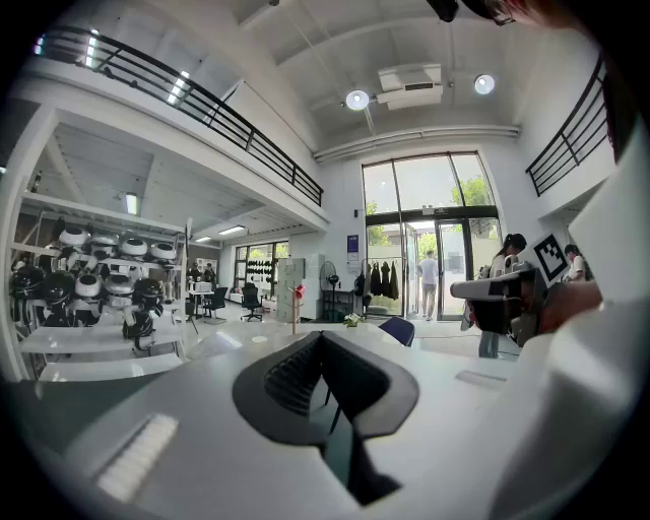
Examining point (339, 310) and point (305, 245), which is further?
point (305, 245)

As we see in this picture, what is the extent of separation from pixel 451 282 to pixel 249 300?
542.3cm

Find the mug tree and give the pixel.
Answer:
[296,308]

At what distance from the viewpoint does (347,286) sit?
3.836 metres

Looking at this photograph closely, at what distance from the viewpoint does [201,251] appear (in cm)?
458.0

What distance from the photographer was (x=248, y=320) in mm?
3914

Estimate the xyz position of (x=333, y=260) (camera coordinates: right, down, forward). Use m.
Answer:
(0.376, 0.107, 4.120)

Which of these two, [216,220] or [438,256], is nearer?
[438,256]

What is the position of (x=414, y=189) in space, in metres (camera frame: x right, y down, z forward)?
(2.588, -1.830, 3.581)

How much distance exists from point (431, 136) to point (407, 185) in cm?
159.7

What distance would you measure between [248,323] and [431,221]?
4.301 metres

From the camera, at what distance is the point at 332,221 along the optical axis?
429.2 cm

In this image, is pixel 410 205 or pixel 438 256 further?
pixel 410 205

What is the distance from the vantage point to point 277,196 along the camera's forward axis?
2.590 meters

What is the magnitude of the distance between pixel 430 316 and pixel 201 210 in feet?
20.311

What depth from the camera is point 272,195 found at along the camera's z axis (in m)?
2.476

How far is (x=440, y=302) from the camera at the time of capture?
3.043 meters

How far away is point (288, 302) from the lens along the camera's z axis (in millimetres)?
4114
